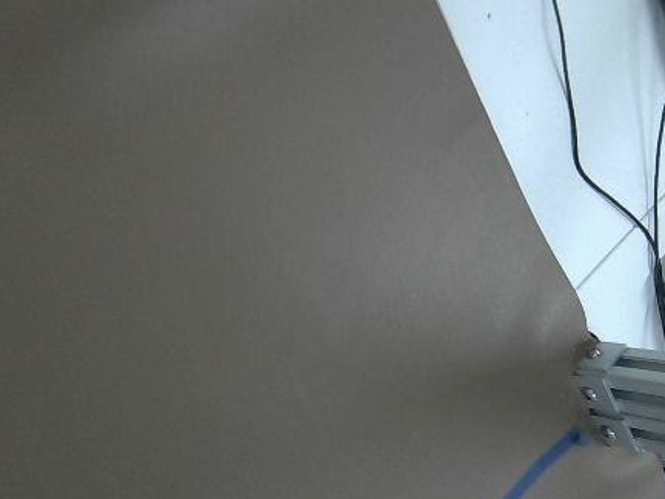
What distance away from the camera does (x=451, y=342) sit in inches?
15.82

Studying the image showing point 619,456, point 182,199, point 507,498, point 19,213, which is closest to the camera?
point 19,213

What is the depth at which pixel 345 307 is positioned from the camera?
0.365 metres

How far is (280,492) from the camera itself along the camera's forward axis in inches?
13.56

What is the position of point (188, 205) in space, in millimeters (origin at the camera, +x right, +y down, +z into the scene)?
(-64, -20, 323)

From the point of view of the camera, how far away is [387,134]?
37.9 centimetres

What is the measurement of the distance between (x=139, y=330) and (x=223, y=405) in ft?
0.177

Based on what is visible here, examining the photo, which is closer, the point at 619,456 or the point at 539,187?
the point at 619,456

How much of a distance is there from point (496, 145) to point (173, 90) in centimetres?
19.6

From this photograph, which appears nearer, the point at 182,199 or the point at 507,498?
the point at 182,199

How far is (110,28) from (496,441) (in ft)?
0.996

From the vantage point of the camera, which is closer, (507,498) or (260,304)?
(260,304)

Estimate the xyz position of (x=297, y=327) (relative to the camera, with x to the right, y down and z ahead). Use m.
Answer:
(-0.017, 0.038, 0.351)

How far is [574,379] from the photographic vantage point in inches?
17.69

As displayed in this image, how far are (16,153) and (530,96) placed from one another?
1.284 feet

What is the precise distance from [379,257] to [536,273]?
0.118 meters

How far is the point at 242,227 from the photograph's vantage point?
336 millimetres

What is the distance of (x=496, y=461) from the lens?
1.375ft

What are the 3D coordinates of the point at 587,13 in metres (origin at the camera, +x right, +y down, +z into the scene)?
(0.208, -0.193, 0.586)

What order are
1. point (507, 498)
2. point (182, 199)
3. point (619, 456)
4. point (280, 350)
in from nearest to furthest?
1. point (182, 199)
2. point (280, 350)
3. point (507, 498)
4. point (619, 456)

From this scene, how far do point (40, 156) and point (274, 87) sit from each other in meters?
0.112

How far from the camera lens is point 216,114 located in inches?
12.99

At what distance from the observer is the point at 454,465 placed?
40.2 cm
